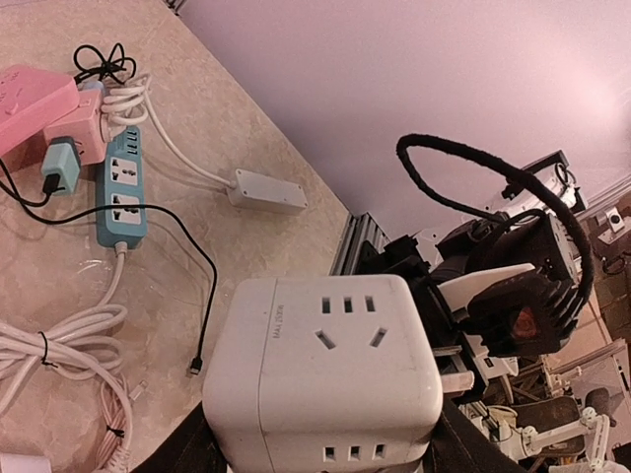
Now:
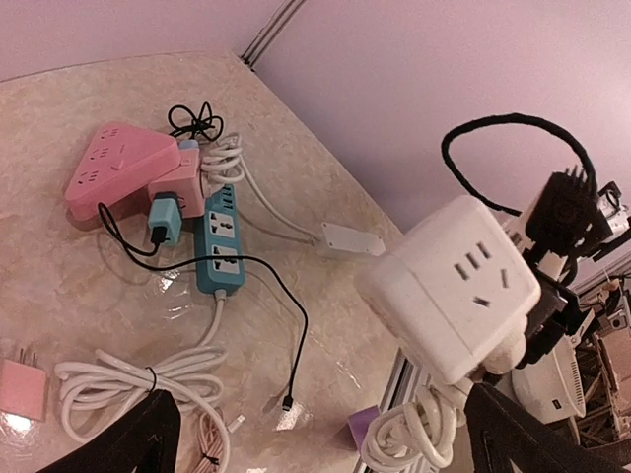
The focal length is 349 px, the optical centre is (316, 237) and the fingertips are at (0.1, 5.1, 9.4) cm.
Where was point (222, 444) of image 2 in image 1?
[126, 415]
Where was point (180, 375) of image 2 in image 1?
[76, 339]
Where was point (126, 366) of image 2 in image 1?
[15, 331]
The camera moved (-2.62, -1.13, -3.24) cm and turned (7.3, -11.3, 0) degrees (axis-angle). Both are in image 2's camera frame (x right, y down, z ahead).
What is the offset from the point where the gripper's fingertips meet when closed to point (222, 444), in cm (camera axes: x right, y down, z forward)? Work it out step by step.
Match in image 1: (126, 415)
Lens distortion: too large to triangulate
Depth by eye ≈ 28.0 cm
Right of the camera ≈ -8.8 cm
Down from the camera ≈ 19.6 cm
From the fingertips = (right, down, depth) - fingertips = (-8.8, 19.6, 28.0) - (0.1, 5.1, 9.4) = (-8.9, 14.5, 18.6) cm
Between the fingers? no
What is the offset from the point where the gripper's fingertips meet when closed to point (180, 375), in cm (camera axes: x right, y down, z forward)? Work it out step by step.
Match in image 1: (76, 339)
Lens distortion: too large to triangulate
Depth by eye ≈ 28.8 cm
Right of the camera ≈ -12.5 cm
Down from the camera ≈ 12.8 cm
From the fingertips = (right, down, depth) - fingertips = (-12.5, 12.8, 28.8) - (0.1, 5.1, 9.4) = (-12.6, 7.7, 19.4) cm
Between the fingers? no
